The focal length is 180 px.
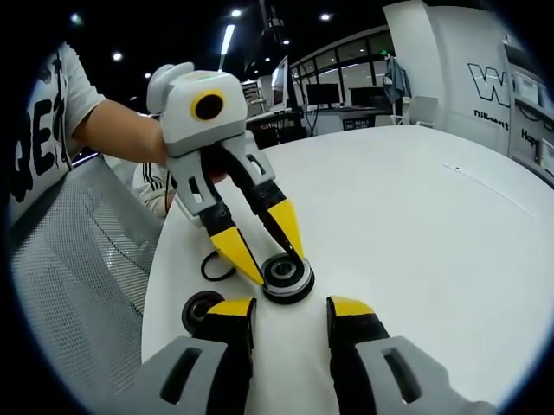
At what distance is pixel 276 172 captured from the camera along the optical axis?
1.233 ft

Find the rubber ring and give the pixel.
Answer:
(217, 267)

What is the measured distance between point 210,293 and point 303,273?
0.076m

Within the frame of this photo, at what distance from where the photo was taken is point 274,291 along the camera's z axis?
0.125 meters

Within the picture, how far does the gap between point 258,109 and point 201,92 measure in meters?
4.243

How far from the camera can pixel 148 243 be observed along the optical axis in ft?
0.775

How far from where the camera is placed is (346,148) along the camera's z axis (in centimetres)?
45.1

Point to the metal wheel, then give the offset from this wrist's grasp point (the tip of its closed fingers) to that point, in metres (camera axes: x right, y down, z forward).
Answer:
[290, 280], offset (0.000, -0.011, 0.002)

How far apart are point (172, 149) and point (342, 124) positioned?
2030 millimetres

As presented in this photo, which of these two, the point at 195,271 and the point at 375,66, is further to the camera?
the point at 375,66

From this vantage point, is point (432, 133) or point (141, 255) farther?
point (432, 133)

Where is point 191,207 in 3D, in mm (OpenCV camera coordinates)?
(-72, -3, 127)

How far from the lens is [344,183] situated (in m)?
0.281

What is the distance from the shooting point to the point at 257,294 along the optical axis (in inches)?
5.59

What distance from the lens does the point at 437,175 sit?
253mm

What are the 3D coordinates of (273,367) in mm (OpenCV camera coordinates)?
(-8, 101, 87)

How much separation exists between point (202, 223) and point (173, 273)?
0.100 meters

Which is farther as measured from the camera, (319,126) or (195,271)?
(319,126)

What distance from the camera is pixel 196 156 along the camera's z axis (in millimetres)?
144
